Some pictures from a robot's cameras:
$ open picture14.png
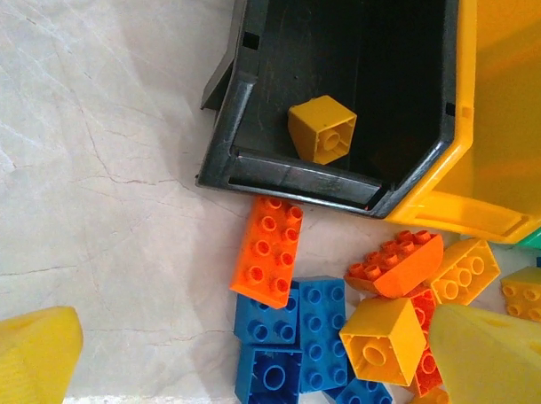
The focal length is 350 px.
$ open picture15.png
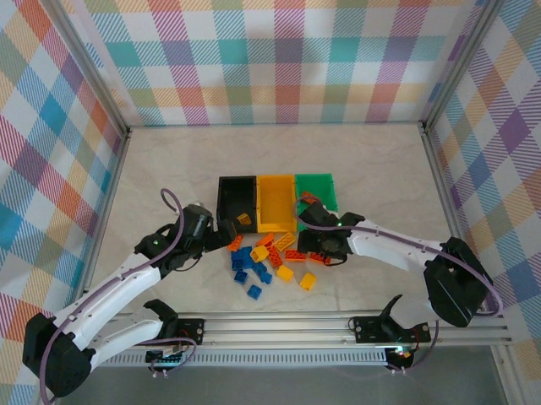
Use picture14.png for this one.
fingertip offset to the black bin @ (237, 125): Left: 0.3 inches, up: 1.2 inches, forward: 3.5 inches
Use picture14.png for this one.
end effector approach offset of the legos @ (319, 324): 3.2 inches
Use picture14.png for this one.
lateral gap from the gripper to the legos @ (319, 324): Right: 1.5 inches
